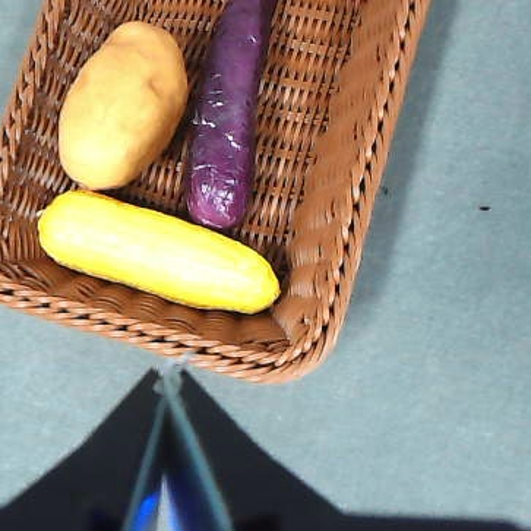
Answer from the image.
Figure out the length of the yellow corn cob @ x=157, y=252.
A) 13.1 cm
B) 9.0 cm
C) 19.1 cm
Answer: A
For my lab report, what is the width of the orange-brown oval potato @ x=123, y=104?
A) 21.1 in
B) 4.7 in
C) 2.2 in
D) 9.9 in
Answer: C
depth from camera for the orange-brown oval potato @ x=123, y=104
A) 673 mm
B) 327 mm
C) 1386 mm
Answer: B
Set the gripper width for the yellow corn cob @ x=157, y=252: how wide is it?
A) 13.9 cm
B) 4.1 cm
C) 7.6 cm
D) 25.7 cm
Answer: B
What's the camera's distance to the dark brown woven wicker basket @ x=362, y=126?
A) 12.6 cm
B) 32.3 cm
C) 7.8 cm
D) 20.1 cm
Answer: B
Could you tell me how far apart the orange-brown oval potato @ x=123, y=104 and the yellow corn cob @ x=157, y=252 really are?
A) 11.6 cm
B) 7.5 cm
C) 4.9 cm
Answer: B
